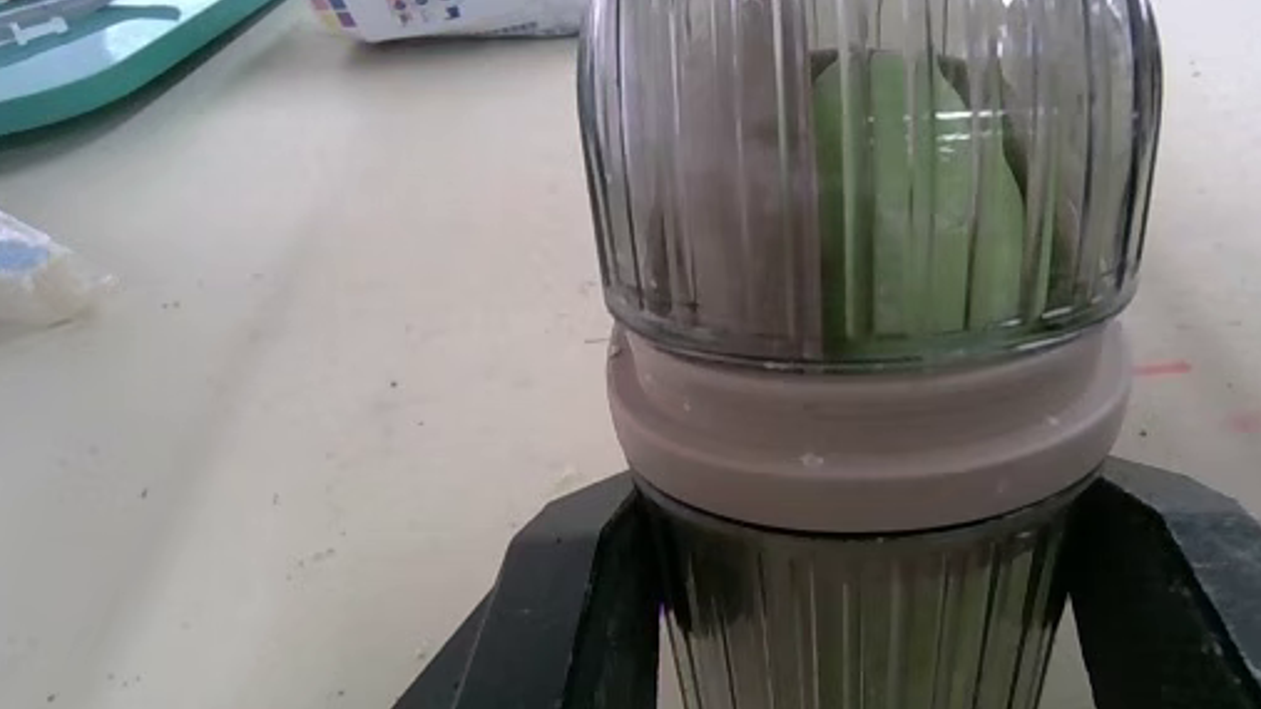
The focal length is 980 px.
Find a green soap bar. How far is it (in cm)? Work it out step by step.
Location: (894, 242)
Edges: (821, 204), (1019, 194)
Apparent size = sqrt((1019 - 821)**2 + (204 - 194)**2) = 198 px
Real size ~ 1.4 cm
Distance from the camera = focal length * real size / apparent size = 980 * 1.4 / 198 = 6.9 cm
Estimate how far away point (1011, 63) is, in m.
0.07
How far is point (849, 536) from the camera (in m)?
0.07
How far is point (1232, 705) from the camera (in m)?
0.06
